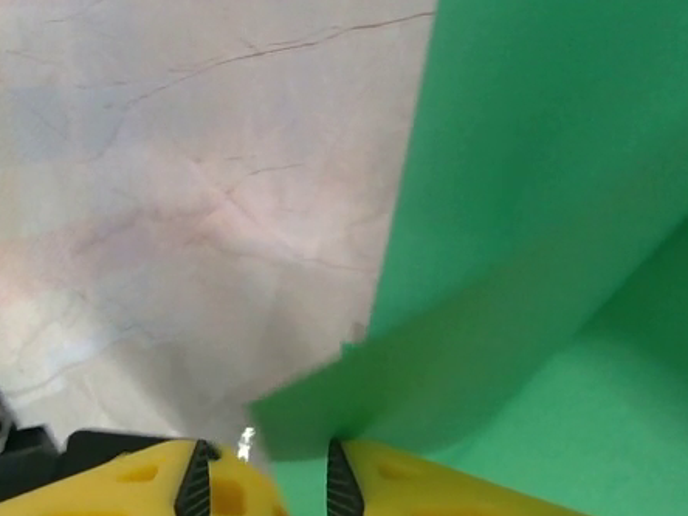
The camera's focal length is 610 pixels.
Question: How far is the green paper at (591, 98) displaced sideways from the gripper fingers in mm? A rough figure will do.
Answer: right 50

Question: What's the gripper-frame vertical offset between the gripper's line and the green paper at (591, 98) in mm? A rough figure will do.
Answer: up 51

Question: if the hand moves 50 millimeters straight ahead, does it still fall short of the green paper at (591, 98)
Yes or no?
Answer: no

